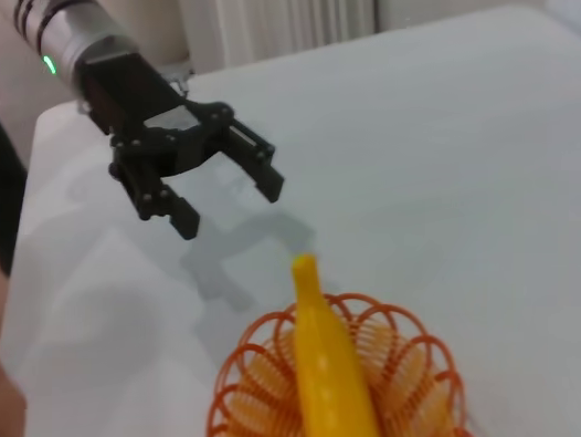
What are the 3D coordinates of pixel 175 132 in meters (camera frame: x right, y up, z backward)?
(-0.072, 0.054, -0.418)

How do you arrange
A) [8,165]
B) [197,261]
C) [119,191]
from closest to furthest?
[197,261]
[119,191]
[8,165]

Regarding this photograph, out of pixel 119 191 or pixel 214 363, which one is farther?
pixel 119 191

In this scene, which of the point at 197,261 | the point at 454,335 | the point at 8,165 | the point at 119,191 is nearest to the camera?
the point at 454,335

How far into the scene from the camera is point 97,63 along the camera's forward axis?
458mm

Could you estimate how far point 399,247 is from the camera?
0.50 meters

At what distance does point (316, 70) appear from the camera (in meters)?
0.78

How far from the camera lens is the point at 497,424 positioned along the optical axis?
0.37 m

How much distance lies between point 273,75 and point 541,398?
0.51m

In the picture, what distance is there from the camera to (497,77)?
69.6cm

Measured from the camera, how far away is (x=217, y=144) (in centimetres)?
44.3

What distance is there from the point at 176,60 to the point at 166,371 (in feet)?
6.64

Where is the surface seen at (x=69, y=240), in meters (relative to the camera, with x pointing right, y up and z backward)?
(-0.187, -0.019, -0.563)

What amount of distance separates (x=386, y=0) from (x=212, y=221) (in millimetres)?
1061

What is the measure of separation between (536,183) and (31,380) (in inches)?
15.85

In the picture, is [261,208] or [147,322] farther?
[261,208]

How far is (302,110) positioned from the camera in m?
0.70

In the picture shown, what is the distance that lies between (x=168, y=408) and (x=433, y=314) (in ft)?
0.58

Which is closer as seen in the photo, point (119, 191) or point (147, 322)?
point (147, 322)

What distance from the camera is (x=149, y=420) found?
1.310 ft

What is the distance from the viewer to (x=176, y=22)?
2.23 meters

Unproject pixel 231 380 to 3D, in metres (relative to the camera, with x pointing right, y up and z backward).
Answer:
(-0.036, -0.099, -0.412)

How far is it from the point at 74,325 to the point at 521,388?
30.0 cm
